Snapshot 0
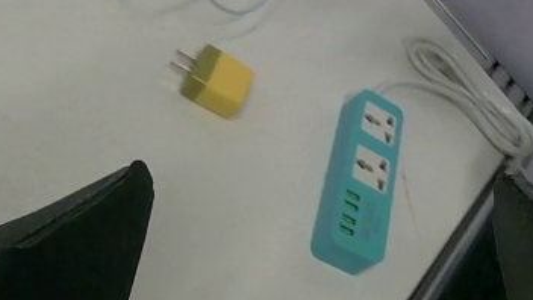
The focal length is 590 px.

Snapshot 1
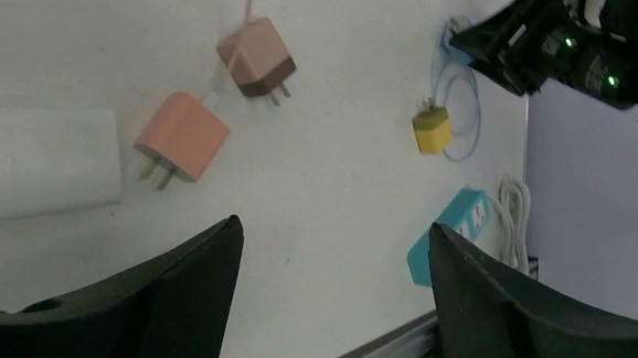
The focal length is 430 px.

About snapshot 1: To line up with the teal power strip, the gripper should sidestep right.
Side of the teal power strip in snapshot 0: right.
